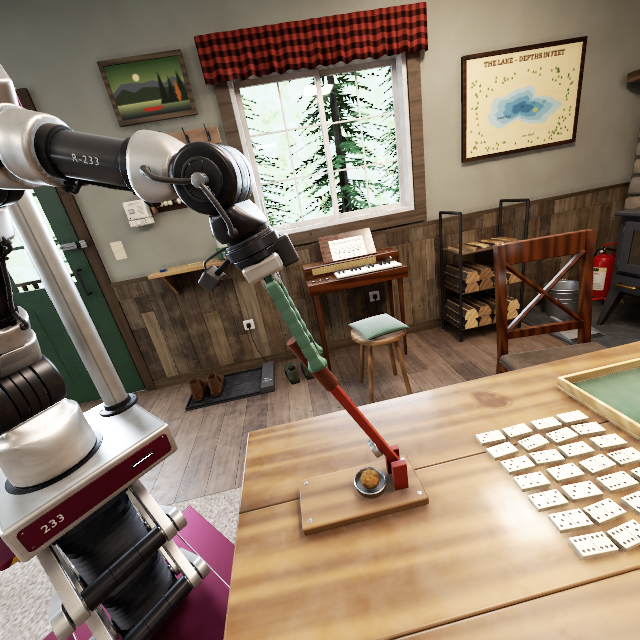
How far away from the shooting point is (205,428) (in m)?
2.034

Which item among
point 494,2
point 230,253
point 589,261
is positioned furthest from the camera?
point 494,2

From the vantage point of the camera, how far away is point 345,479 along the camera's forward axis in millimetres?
584

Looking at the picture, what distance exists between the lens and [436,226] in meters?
2.483

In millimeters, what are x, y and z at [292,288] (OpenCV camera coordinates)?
(-223, -256, 2509)

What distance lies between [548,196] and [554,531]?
9.532 ft

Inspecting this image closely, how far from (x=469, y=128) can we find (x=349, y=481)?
2.613 metres

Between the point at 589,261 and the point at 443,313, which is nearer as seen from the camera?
the point at 589,261

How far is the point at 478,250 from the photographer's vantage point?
2.227 metres

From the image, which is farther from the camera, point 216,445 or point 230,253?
point 216,445

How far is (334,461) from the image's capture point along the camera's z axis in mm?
651

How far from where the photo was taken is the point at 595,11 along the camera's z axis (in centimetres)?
213.2

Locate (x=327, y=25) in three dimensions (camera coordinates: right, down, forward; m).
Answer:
(0.046, -1.810, 1.898)

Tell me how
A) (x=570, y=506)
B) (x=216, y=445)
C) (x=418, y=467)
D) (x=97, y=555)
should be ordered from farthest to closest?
(x=216, y=445)
(x=97, y=555)
(x=418, y=467)
(x=570, y=506)

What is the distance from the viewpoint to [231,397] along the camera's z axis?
89.35 inches

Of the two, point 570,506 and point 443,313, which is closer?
point 570,506

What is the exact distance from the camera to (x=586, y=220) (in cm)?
265.1

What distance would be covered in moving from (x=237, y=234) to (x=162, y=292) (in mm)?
2323

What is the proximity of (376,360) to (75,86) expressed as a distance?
2.686 meters

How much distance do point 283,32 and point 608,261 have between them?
9.849ft

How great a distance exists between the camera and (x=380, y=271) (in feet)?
7.094

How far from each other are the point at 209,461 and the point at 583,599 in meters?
1.729

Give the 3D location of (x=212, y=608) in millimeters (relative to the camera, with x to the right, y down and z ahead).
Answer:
(-299, 804, 861)
